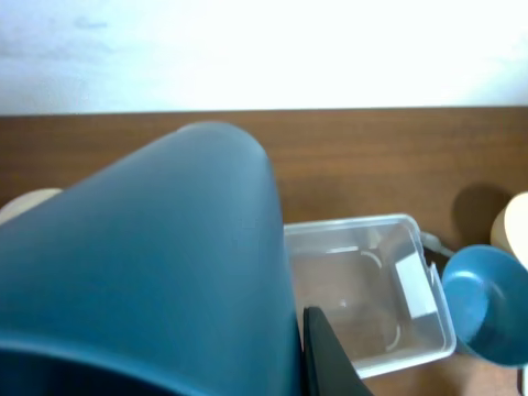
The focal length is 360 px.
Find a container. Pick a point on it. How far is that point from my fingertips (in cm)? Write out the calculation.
Where the fingertips would meet: pixel (297, 325), depth ≈ 9.5 cm
Container: pixel (364, 276), depth ≈ 54.7 cm
Ahead = object depth - fingertip depth = 54.7 - 9.5 = 45.2 cm
Right of the fingertips ≈ 9.8 cm
Down from the fingertips ≈ 8.6 cm
Total distance = sqrt(ahead^2 + right^2 + down^2) = sqrt(45.2^2 + 9.8^2 + 8.6^2) = 47.0 cm
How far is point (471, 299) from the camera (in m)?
0.562
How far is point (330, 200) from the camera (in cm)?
59.9
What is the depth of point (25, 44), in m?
0.453
